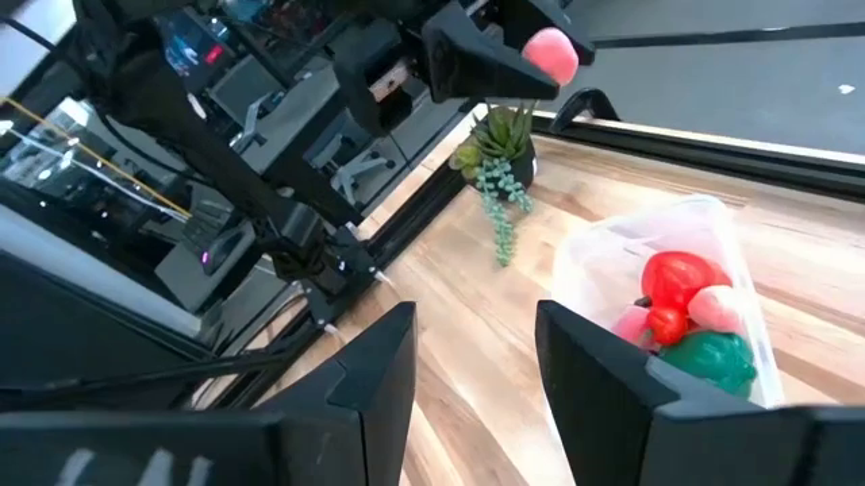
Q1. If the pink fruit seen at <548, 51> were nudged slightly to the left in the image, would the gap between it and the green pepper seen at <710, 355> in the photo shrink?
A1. No

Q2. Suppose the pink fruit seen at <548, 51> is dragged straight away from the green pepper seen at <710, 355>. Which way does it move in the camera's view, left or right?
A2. Left

